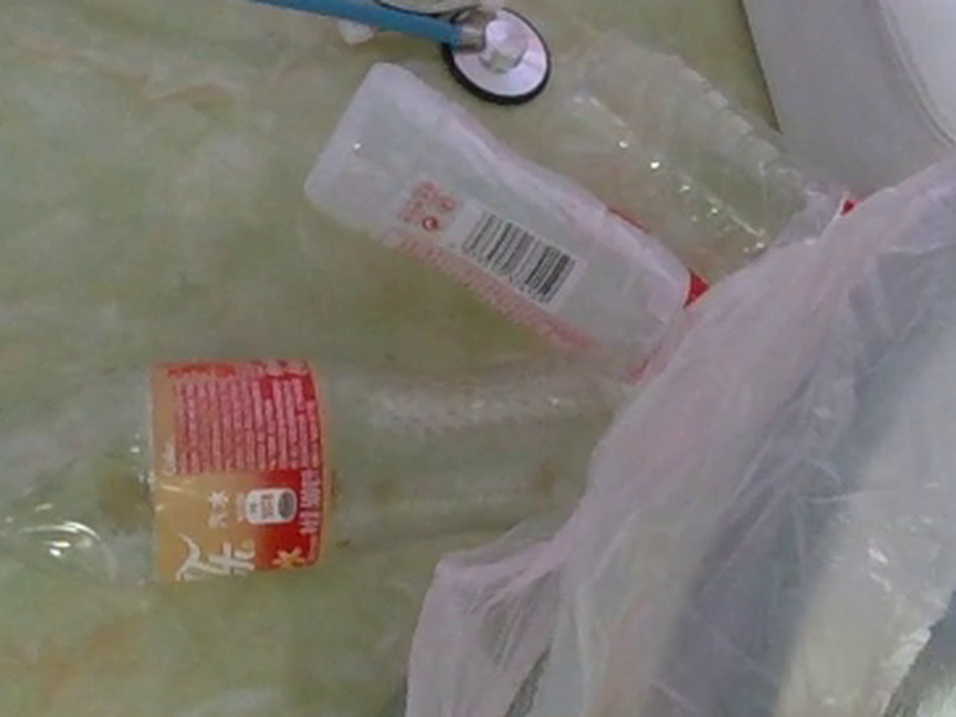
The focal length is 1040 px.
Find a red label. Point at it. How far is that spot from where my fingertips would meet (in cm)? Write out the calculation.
Where the fingertips would meet: at (624, 710), depth ≈ 9.5 cm
Red label: at (240, 492), depth ≈ 28.0 cm
Ahead = object depth - fingertip depth = 28.0 - 9.5 = 18.5 cm
Right of the fingertips ≈ -10.2 cm
Down from the fingertips ≈ -0.1 cm
Straight-line distance = √(ahead² + right² + down²) = √(18.5² + (-10.2)² + (-0.1)²) = 21.1 cm
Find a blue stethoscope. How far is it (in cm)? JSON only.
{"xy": [492, 48], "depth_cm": 41.6}
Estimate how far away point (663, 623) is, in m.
0.075
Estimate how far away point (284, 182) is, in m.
0.372
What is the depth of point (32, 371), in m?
0.319
